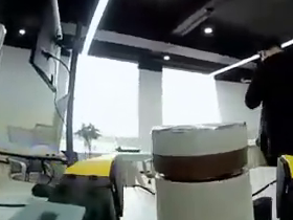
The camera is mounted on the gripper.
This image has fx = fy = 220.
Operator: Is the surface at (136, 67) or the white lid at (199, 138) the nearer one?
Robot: the white lid at (199, 138)
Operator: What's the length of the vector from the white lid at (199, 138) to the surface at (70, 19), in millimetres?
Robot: about 4003 mm
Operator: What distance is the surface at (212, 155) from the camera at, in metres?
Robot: about 0.11 m
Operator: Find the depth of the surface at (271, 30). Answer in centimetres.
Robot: about 343 cm
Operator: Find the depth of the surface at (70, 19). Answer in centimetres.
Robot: about 353 cm
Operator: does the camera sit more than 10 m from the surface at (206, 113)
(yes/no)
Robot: no
